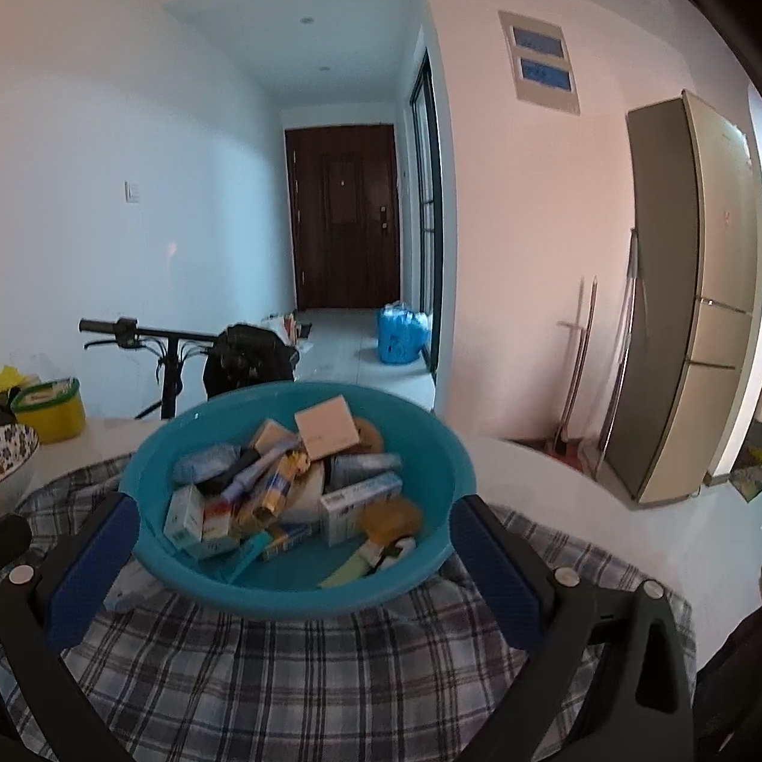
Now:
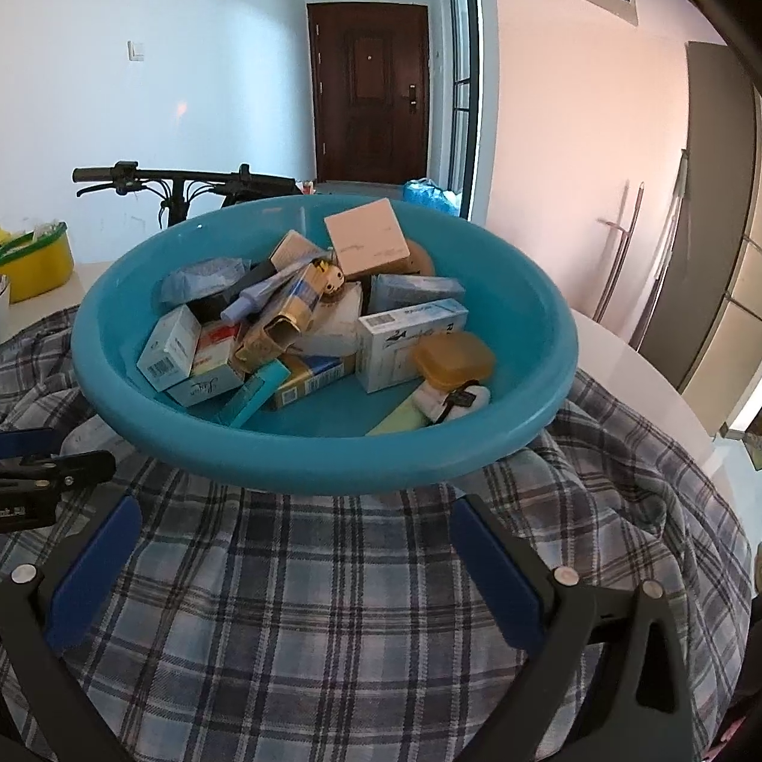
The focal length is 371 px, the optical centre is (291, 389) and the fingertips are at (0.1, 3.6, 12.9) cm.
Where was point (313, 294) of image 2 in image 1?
[286, 482]
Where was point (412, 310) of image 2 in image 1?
[358, 487]
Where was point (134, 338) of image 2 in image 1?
[156, 505]
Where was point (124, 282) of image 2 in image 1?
[146, 468]
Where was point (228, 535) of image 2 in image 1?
[234, 647]
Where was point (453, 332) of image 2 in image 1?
[391, 499]
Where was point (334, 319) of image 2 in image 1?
[303, 496]
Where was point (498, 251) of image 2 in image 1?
[430, 426]
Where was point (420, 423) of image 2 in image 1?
[363, 570]
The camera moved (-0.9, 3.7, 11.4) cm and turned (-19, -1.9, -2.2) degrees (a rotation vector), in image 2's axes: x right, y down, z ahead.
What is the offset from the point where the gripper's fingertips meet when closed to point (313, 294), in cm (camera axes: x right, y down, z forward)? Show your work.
Match in image 1: (286, 482)
Lens distortion: too large to triangulate
Depth by eye ~ 25.2 cm
Right of the camera ~ 1.6 cm
Down from the camera ~ -6.6 cm
Offset = (right, down, depth) - fingertips = (1.6, -6.6, 25.2) - (0.1, 3.6, 12.9) = (1.5, -10.2, 12.3) cm
Between the fingers? no
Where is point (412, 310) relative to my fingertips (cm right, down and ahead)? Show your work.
Match in image 1: (358, 487)
Lens distortion: too large to triangulate
Depth by eye ~ 25.6 cm
Right of the camera ~ 8.8 cm
Down from the camera ~ -5.8 cm
Offset = (right, down, depth) - fingertips = (8.8, -5.8, 25.6) - (0.1, 3.6, 12.9) = (8.7, -9.4, 12.7) cm
Between the fingers? no
